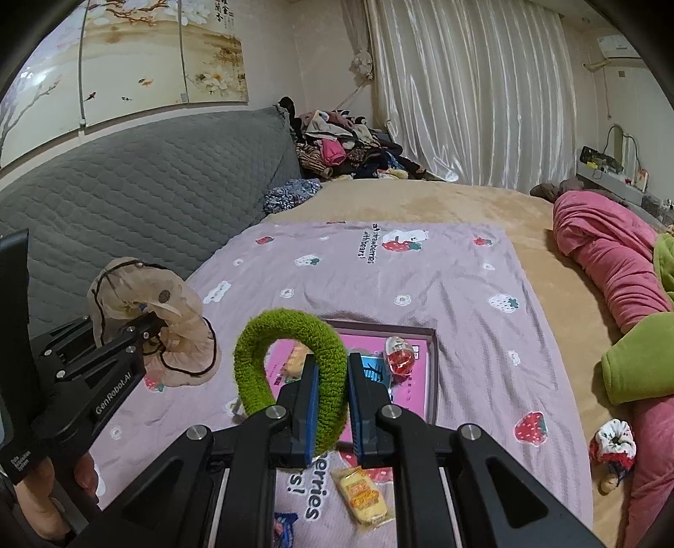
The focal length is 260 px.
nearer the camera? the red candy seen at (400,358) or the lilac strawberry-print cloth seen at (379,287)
The red candy
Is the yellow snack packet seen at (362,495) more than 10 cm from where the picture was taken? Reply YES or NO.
YES
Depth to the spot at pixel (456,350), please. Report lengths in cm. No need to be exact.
43 cm
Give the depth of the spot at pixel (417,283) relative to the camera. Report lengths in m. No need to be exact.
0.59 m
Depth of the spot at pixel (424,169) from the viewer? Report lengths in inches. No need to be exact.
75 in
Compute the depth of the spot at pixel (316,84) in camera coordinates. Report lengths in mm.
1988 mm
